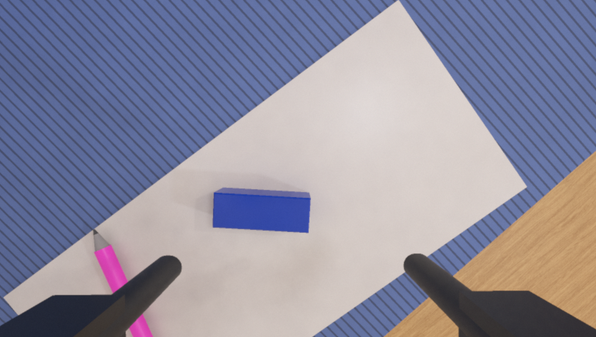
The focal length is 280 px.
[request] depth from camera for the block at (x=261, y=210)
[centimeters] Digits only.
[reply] 23.9
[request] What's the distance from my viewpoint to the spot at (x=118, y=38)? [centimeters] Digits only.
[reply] 26.2
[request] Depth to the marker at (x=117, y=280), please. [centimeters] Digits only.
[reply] 26.4
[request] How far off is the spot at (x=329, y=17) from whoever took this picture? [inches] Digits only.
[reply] 10.3
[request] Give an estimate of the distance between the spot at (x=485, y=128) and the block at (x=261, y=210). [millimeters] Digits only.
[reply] 219
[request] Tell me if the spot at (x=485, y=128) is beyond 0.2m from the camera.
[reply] yes
